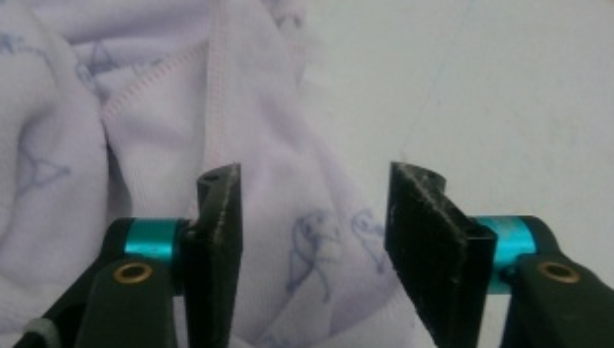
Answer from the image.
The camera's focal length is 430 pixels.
nearer of the spot at 364,46 and the spot at 354,182: the spot at 354,182
the spot at 425,283 depth value: 0.086 meters
depth reading for the spot at 194,293: 0.073 meters
the spot at 496,12 camera distance: 0.279 meters
estimated depth of the spot at 220,317: 0.074 meters
the spot at 569,273 distance to camera: 0.070 meters
